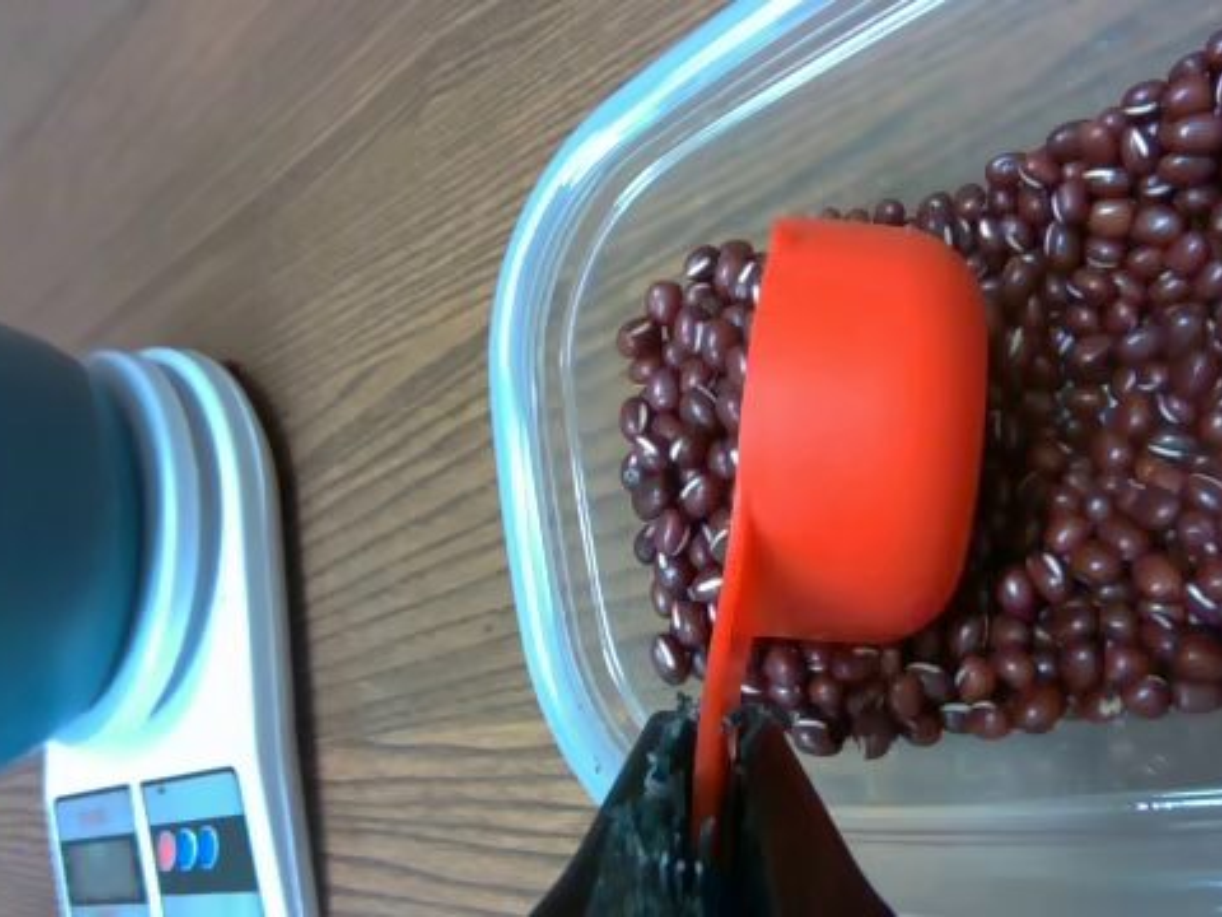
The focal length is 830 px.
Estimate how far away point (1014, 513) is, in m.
0.128
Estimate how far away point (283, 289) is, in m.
0.313
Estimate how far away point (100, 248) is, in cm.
41.2
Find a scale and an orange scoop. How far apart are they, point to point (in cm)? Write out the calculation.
Scale: pixel (171, 767), depth ~ 28.0 cm
Orange scoop: pixel (861, 408), depth ~ 9.6 cm
Gap in the image plane ~ 23.6 cm
Depth gap = 28.0 - 9.6 = 18.4 cm
Straight-line distance = sqrt(gap in the image plane**2 + depth gap**2) = sqrt(23.6**2 + 18.4**2) = 29.9 cm
